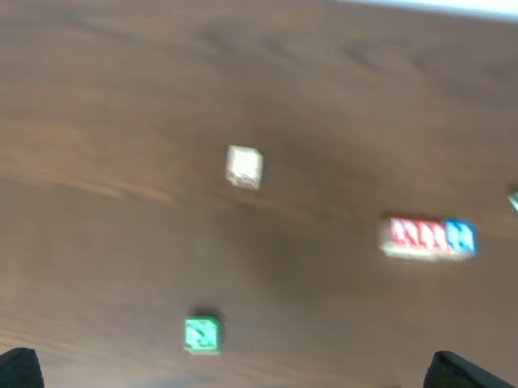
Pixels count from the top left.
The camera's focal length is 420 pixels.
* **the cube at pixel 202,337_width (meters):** 0.033
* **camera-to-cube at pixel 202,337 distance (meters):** 0.400
